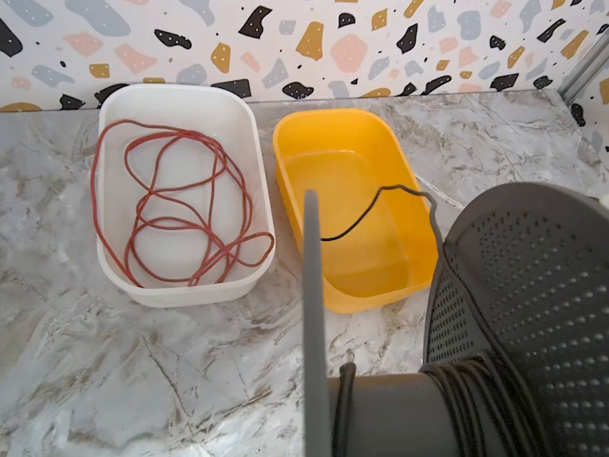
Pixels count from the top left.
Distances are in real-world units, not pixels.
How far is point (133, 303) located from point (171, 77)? Estimated: 284 millimetres.
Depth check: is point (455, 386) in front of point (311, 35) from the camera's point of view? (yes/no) Yes
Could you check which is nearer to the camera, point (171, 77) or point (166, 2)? Point (166, 2), it seems.
